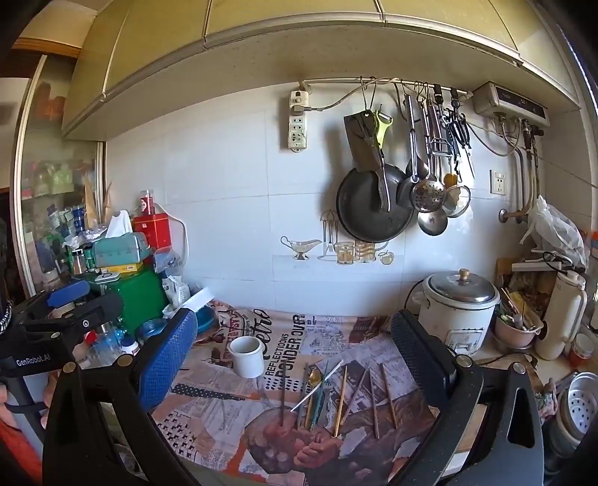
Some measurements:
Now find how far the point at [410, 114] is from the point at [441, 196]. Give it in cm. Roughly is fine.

Around 25 cm, point to point.

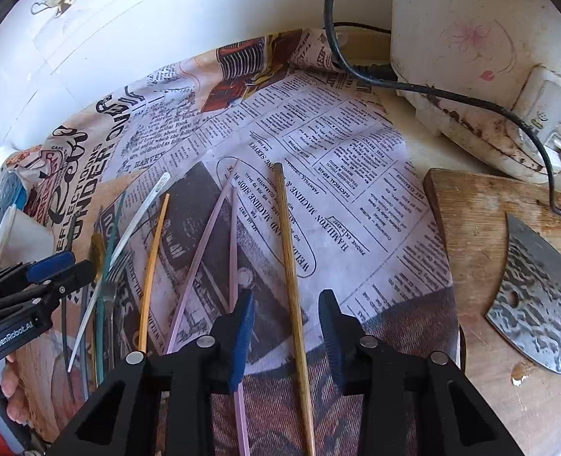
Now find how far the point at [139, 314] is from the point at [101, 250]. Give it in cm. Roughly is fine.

Around 8 cm, point to point.

